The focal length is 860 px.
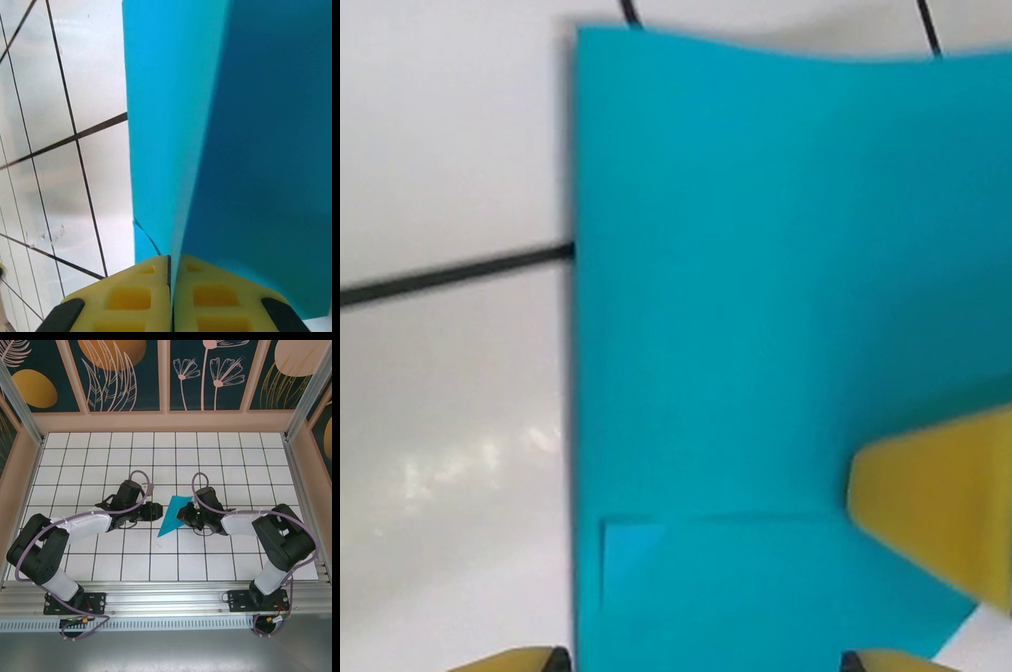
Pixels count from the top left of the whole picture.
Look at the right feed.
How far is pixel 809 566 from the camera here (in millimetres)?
180

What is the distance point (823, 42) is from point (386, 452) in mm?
149

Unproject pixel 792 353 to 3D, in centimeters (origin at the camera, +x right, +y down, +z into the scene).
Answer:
(2.6, 0.4, 18.9)

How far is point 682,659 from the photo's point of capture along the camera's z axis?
0.17 meters

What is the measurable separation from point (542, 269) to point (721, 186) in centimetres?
4.6

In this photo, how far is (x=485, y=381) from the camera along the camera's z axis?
159mm

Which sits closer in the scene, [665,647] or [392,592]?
[392,592]

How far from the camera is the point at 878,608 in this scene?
18.5 centimetres

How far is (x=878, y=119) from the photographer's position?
20.8 centimetres

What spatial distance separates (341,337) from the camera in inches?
5.77

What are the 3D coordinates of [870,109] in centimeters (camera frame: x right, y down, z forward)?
(4.7, -5.5, 20.8)

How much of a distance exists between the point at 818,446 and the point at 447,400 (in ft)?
0.27

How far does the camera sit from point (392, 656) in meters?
0.14

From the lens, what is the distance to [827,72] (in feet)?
0.68

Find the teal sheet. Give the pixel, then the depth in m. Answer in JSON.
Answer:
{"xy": [786, 307], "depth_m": 0.191}

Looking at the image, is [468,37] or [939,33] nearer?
[468,37]

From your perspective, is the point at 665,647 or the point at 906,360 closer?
the point at 665,647

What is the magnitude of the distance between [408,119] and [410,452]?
0.06 meters
